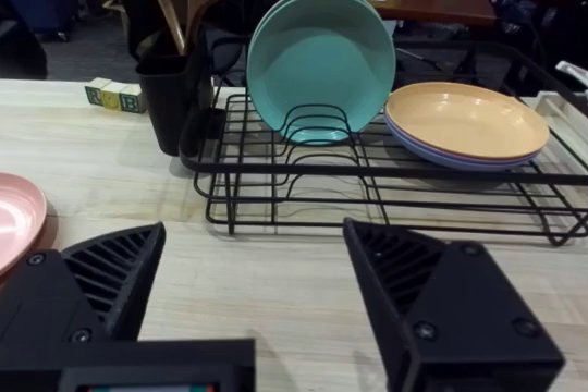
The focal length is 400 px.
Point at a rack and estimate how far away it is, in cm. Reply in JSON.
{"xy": [525, 195], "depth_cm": 43.8}
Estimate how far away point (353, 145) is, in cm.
50.5
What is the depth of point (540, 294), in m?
0.341
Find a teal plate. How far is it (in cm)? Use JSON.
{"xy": [322, 58], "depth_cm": 48.6}
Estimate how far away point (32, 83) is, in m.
0.664
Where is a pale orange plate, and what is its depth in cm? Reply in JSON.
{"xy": [467, 120], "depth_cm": 50.3}
